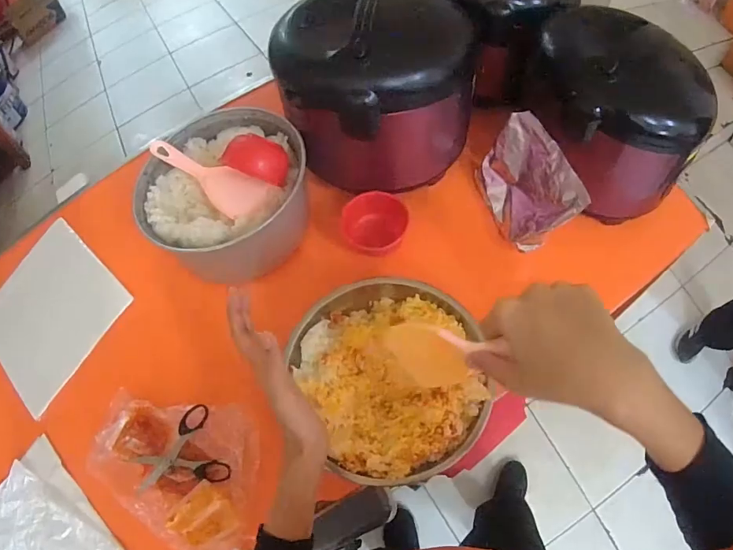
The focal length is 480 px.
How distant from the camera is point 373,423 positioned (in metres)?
0.51

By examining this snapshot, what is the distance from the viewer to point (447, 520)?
4.056 ft

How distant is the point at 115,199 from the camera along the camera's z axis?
75.8 cm

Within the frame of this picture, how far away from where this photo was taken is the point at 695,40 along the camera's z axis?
168.4 centimetres

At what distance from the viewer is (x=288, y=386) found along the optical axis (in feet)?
1.22

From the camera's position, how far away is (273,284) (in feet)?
2.17

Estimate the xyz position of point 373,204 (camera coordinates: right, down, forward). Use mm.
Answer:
(10, -95, 645)

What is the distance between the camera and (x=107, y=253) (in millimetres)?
712

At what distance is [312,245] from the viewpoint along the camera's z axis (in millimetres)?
678

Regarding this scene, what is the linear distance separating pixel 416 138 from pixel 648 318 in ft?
4.31

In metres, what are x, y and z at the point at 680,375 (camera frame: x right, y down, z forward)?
(1.138, 0.328, 1.451)

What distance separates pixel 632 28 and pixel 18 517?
3.690 ft

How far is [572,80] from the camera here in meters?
0.53

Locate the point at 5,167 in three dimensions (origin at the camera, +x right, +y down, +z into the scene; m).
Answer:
(-1.886, -0.632, 1.981)

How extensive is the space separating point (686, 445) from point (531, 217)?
0.42 metres

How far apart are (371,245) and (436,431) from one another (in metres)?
0.27
